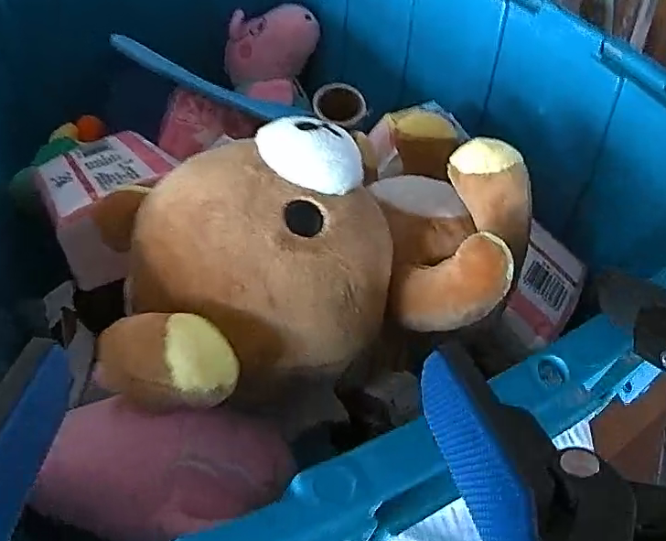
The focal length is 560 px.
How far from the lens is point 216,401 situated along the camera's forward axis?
6.73 inches

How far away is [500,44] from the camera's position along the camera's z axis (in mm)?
357

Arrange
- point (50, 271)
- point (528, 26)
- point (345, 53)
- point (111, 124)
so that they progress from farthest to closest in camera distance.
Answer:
point (345, 53)
point (111, 124)
point (50, 271)
point (528, 26)

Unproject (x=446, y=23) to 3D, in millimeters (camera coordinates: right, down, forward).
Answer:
(93, -185, 397)

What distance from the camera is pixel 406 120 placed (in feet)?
0.92

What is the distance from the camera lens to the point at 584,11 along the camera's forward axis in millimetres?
1037

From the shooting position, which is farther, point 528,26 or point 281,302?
point 528,26

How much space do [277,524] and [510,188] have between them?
153 millimetres

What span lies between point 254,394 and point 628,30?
1.31m

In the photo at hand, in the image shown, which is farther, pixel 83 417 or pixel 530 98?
pixel 530 98

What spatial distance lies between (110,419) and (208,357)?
0.06m

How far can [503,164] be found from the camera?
8.38 inches

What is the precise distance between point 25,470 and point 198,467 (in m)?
0.10

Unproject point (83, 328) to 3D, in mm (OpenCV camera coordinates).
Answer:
(-151, 38, 320)

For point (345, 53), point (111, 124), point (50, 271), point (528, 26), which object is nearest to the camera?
point (528, 26)

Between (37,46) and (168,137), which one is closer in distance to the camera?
(168,137)

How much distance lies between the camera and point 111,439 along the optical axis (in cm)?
18.6

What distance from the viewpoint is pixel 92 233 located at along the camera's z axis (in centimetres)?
28.6

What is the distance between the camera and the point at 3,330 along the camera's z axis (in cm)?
26.3

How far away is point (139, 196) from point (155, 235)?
11.3cm

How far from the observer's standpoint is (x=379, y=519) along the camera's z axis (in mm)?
143

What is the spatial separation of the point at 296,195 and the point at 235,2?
0.47m

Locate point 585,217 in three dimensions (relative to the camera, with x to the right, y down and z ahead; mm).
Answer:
(166, -30, 342)
